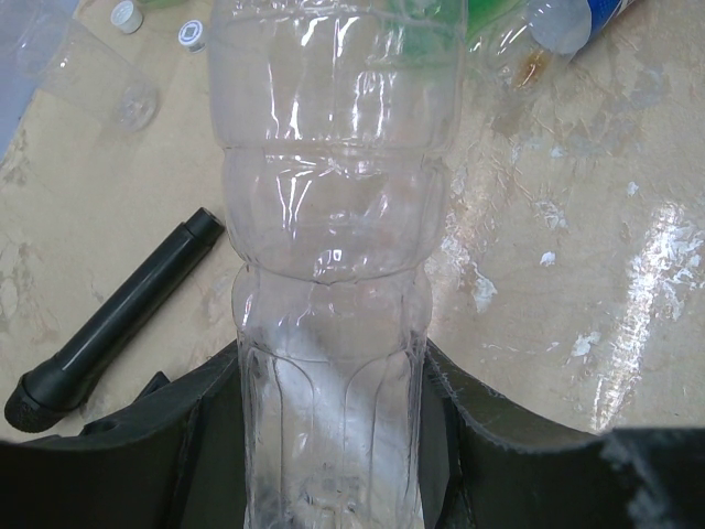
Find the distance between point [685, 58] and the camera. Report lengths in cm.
28.6
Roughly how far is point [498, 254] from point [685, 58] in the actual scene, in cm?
18.0
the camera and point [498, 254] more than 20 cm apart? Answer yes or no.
yes
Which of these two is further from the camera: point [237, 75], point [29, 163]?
point [29, 163]
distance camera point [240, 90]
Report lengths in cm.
8.3
